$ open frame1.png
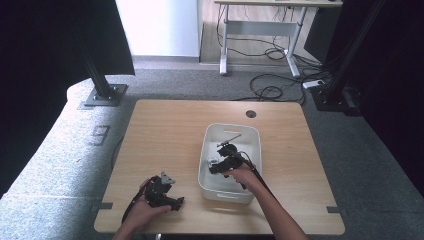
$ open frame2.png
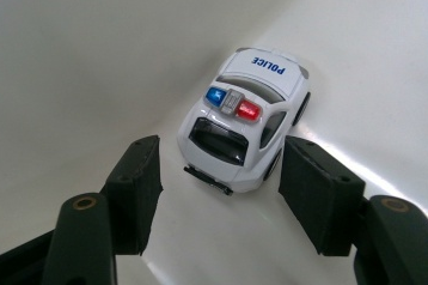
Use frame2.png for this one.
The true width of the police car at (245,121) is 1.3 inches.
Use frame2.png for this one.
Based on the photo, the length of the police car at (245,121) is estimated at 2.4 inches.
